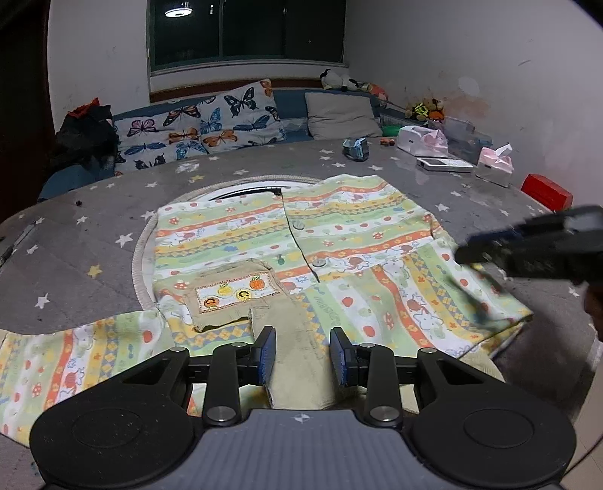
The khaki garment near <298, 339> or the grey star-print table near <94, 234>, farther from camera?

grey star-print table

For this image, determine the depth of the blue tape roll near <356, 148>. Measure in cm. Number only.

50.2

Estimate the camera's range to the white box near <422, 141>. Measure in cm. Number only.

57.6

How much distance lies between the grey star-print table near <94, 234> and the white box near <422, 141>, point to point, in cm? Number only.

67.3

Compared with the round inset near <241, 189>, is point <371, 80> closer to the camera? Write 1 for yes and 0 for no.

0

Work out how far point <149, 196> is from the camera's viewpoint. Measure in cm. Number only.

38.4

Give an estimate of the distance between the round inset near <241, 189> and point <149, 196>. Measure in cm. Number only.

15.1

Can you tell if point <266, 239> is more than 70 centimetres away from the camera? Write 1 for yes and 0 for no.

0

